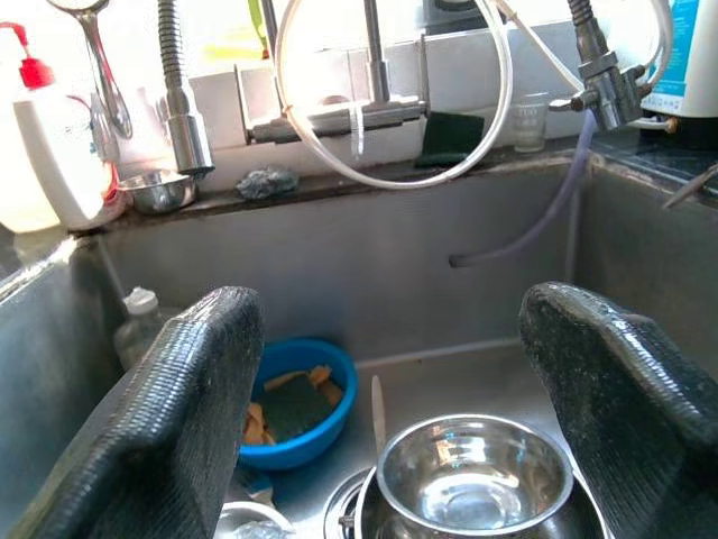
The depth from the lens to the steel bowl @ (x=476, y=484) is 0.379 m.
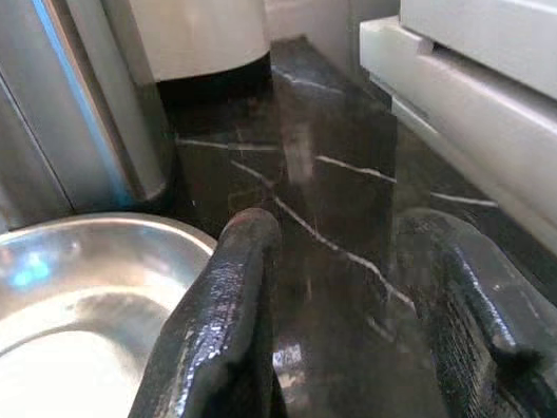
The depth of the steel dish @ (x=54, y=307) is 0.205 m.
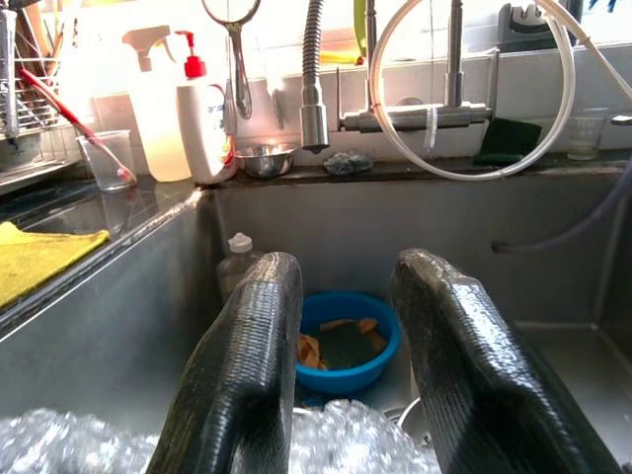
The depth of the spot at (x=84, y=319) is 0.314 m.
